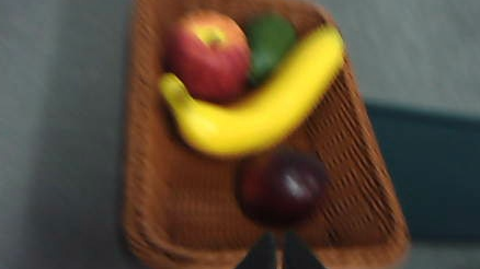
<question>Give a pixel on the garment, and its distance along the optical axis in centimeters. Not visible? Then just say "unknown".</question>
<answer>unknown</answer>
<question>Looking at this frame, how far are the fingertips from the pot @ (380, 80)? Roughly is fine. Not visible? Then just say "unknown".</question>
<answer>unknown</answer>
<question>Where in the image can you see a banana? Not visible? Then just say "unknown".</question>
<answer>(255, 110)</answer>
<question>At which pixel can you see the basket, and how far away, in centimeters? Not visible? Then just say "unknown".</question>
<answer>(150, 193), 31cm</answer>
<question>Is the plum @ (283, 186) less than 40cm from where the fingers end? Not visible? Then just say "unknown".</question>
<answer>Yes</answer>
